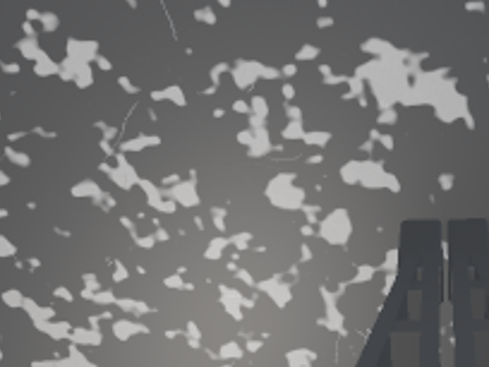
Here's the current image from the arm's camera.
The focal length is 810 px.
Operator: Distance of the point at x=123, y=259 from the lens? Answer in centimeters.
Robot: Roughly 19.3 cm from the viewpoint.
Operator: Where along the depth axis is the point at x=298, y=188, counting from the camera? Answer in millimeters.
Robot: Looks like 173 mm.
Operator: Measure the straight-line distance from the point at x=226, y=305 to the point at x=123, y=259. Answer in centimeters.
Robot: It's about 2.5 cm.
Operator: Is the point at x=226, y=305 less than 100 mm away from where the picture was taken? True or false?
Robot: False.
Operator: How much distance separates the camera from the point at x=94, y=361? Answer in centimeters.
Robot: Somewhere near 21.1 cm.
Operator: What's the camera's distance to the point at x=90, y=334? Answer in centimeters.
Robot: Approximately 20.6 cm.
